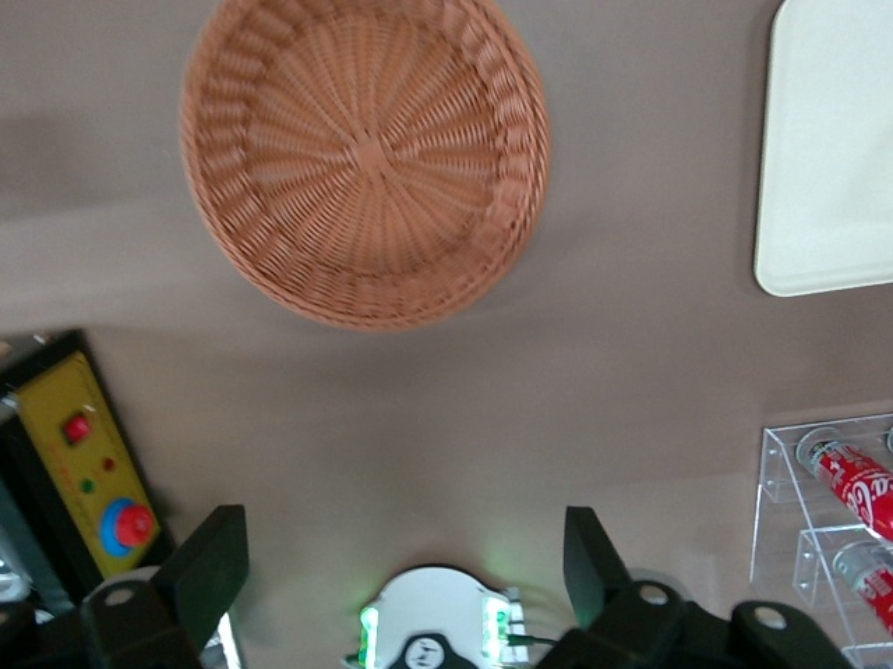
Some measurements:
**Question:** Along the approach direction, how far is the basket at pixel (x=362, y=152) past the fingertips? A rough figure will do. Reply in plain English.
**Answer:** The axial distance from the jaws to the basket at pixel (x=362, y=152) is 34 cm.

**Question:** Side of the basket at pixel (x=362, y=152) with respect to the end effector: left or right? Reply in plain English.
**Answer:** The side of the gripper that the basket at pixel (x=362, y=152) is on is the left.

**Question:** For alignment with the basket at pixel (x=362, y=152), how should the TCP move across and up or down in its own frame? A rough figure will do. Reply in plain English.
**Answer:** Aligning the claw with the basket at pixel (x=362, y=152) in gripper coordinates takes 6 cm left and 16 cm up.

